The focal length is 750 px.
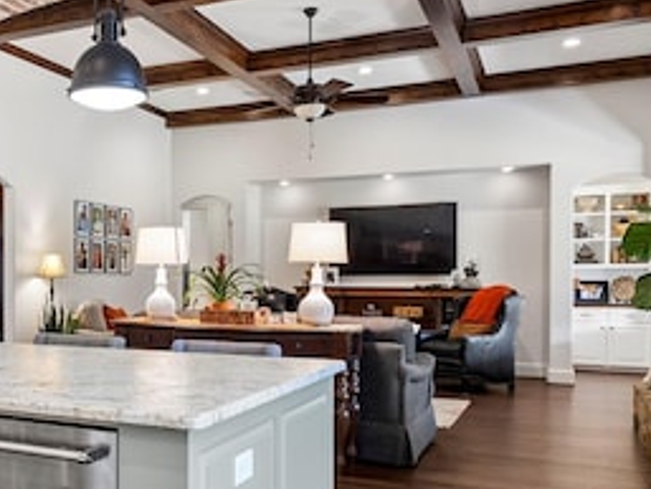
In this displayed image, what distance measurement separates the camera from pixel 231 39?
6.56 metres

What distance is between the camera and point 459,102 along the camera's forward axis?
8.87 metres

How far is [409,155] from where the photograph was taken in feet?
29.4

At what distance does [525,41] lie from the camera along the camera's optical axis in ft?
23.3

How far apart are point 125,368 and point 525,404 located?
5.62 metres

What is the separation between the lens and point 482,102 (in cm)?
882

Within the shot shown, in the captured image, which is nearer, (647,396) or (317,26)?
(647,396)

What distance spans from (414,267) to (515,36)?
3607mm

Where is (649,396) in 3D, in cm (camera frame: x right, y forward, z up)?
(198, 531, -99)

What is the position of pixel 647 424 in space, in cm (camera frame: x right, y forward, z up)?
(191, 514, -114)

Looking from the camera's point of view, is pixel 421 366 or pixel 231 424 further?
pixel 421 366

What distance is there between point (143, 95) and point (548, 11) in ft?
15.0

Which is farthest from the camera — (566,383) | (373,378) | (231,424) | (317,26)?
(566,383)

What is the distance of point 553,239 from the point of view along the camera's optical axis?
8.63 m

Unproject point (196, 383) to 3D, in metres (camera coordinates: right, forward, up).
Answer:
(-0.36, 1.99, -0.38)

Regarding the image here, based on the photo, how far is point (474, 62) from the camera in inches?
296

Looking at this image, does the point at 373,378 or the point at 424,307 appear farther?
the point at 424,307

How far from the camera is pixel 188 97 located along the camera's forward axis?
8.60 meters

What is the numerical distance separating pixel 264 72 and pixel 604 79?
3416mm

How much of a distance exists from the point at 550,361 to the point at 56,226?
5.42 metres

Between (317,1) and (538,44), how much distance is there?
2396mm

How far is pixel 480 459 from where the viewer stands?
501 centimetres

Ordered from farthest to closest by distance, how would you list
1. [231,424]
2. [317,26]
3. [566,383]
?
[566,383] → [317,26] → [231,424]
